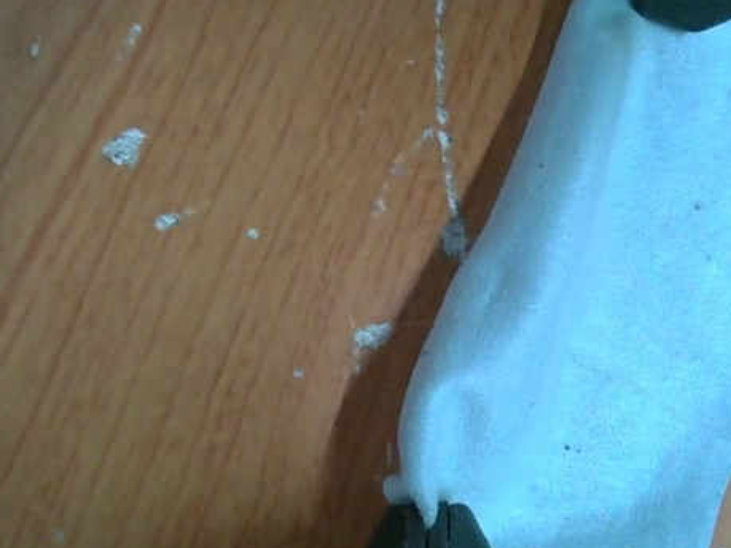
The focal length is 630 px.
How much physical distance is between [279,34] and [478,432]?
71 mm

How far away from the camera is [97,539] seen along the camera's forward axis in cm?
8.8

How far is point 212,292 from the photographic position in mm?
95

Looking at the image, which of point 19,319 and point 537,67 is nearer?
point 19,319

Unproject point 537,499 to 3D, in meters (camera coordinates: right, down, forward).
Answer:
(0.028, 0.037, 0.098)

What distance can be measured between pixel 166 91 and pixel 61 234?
0.086ft

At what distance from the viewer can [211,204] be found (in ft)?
0.319

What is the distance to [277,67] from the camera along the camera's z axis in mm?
102

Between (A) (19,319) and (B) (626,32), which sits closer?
(A) (19,319)

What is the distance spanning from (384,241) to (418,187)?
1.1 cm

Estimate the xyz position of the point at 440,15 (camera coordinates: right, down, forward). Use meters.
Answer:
(0.013, -0.044, 0.109)

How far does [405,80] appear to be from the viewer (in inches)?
4.17

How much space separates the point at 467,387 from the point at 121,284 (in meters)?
0.054

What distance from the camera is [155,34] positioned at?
0.099 meters

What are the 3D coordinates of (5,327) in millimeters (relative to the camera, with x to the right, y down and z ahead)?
(-50, 8, 90)

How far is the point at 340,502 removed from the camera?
0.309 ft

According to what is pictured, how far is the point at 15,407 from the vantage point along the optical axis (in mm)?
88

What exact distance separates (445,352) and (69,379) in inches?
2.15

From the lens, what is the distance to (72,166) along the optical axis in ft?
0.310

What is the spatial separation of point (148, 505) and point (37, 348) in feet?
0.089
